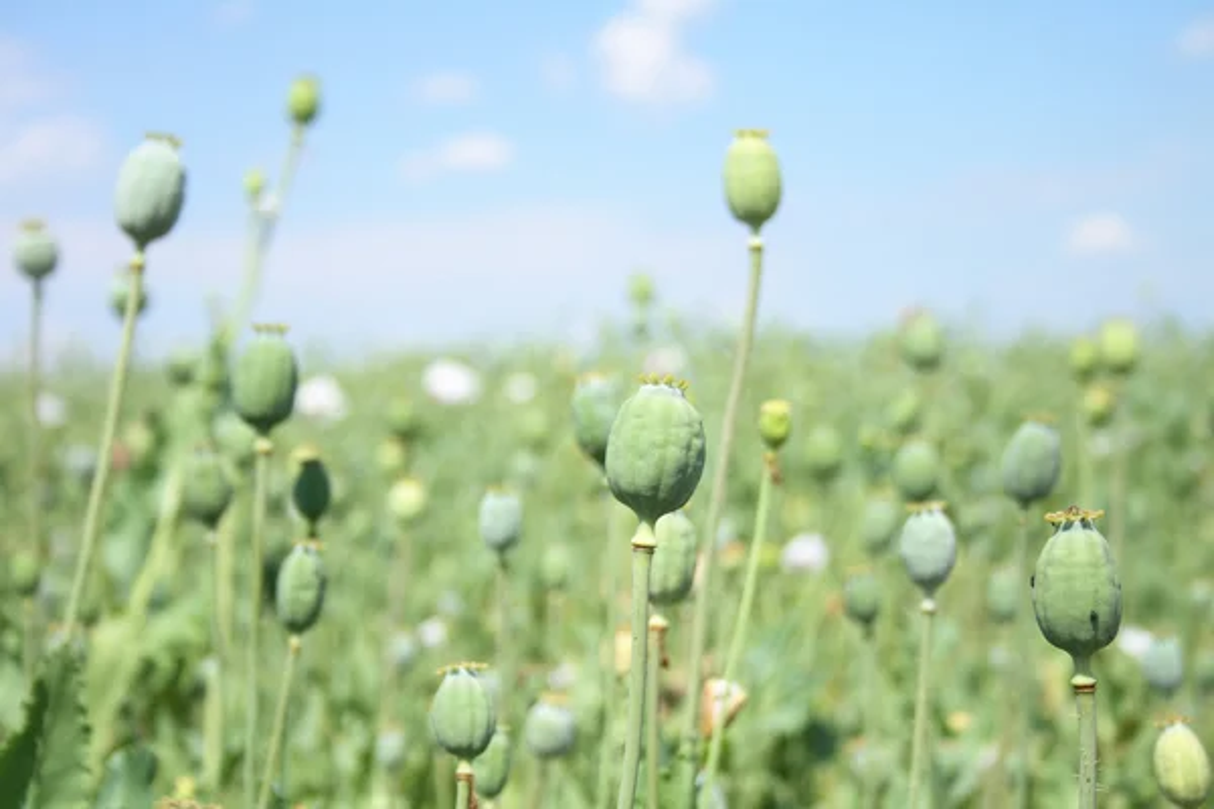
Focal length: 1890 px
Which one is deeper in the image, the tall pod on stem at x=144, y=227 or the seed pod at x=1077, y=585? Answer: tall pod on stem
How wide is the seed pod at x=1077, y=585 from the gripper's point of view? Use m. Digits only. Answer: 0.031
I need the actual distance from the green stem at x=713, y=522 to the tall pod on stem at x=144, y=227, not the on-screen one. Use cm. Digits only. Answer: 30.8
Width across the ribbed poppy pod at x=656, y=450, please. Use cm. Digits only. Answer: 3.4
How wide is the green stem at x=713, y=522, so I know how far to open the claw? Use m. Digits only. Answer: 0.005
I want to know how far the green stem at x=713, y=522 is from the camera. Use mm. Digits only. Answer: 831
